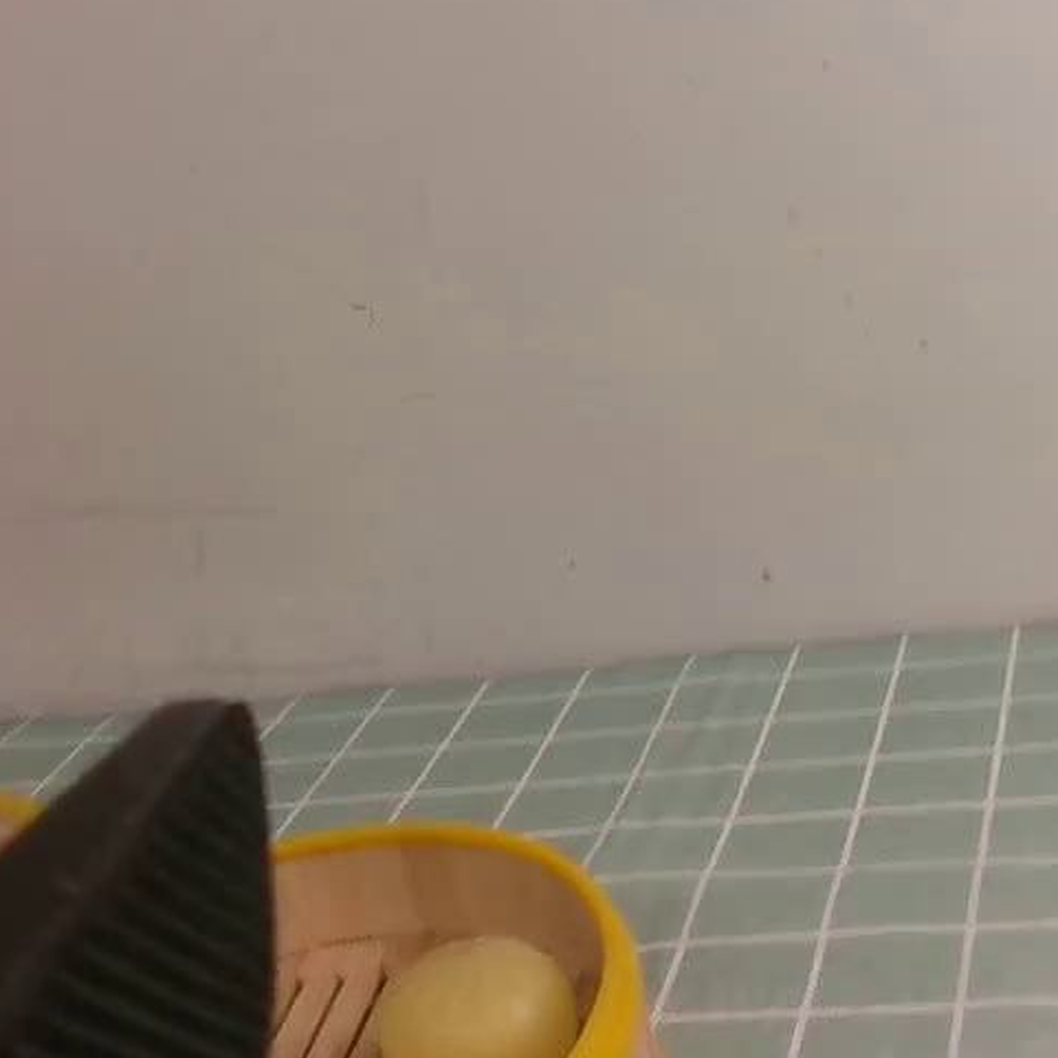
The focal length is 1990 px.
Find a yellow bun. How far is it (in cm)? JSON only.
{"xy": [476, 1017], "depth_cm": 54.1}
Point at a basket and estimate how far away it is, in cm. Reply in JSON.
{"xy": [388, 891], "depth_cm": 65.3}
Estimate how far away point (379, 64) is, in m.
0.82
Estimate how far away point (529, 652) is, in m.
0.92
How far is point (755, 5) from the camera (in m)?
0.78
